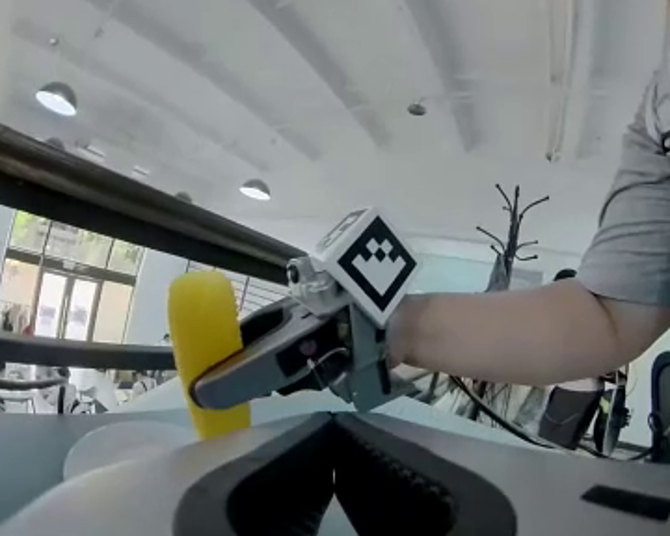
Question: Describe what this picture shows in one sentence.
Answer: Seen from a gripper's camera, a person's arm works a second hand-held gripper that is holding a long yellow object above a pale surface, in a bright room with a white ceiling.

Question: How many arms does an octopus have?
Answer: Eight arms

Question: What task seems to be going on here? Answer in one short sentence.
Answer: Someone seems to be picking up or placing an object with a hand-held gripper.

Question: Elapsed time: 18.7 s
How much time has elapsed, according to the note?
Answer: 18.7 s

Question: distance camera the spot at column 363, row 25
Measure in meters.
Answer: 2.42 meters

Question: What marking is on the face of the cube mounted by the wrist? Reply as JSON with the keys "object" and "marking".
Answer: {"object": "white cube", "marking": "black and white square fiducial-style pattern"}

